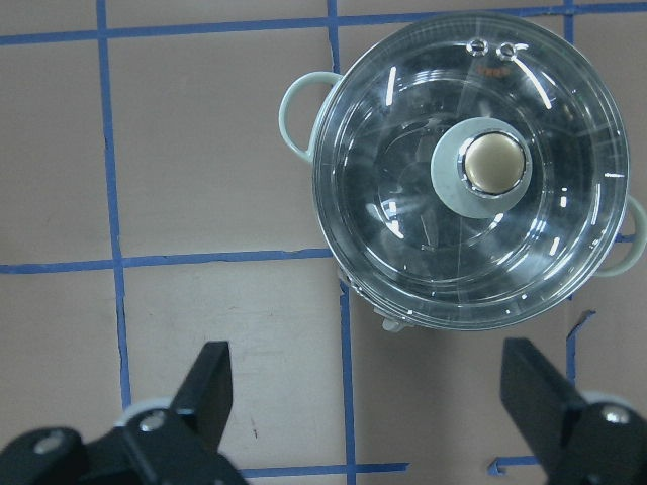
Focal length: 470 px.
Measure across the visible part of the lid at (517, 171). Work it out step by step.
Actual size ≈ 23.4 cm
Edges: (314, 171), (628, 171)
Apparent size = 628 - 314 = 314 px
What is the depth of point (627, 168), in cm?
34.9
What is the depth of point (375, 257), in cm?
42.9
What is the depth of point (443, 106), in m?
0.41
